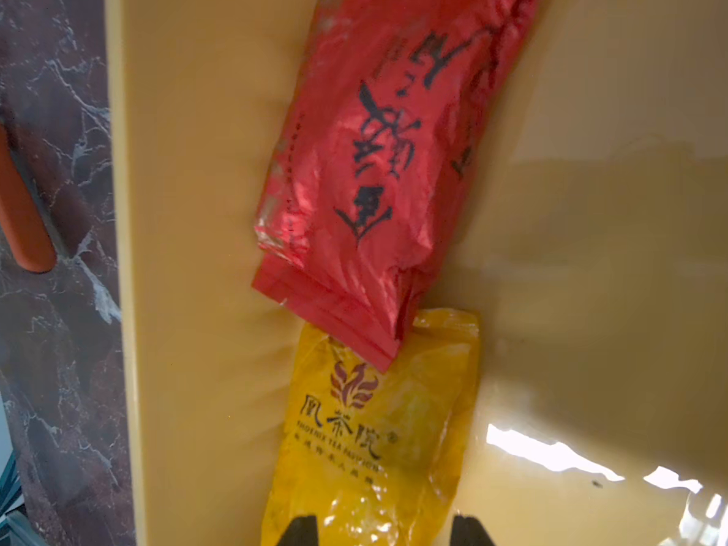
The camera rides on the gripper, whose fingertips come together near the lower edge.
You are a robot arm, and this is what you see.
Input: which direction should the robot hand go, and how much, to face the orange-yellow sachet near 377,449 straight on
Output: 0.2 cm to the left, 0.4 cm up.
Input: What does the arm have to do, in the gripper's frame, to bring its fingertips to the red sachet near 377,163?
(A) 0.2 cm to the left, 7.2 cm down, 3.7 cm forward
(B) 0.2 cm to the left, 7.2 cm up, 3.7 cm forward
Output: B
Input: Find the depth of the orange-yellow sachet near 377,449.
(A) 24.4 cm
(B) 5.2 cm
(C) 11.3 cm
(D) 52.6 cm
Output: C
